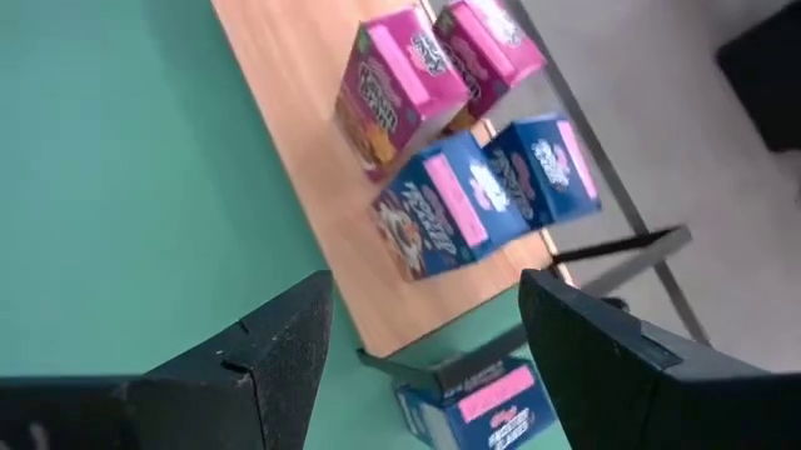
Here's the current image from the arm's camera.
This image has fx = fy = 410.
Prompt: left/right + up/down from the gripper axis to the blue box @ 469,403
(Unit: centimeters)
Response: right: 3.3, then down: 14.2

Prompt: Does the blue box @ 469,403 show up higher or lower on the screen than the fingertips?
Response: lower

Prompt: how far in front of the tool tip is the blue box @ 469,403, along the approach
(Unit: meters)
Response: 0.108

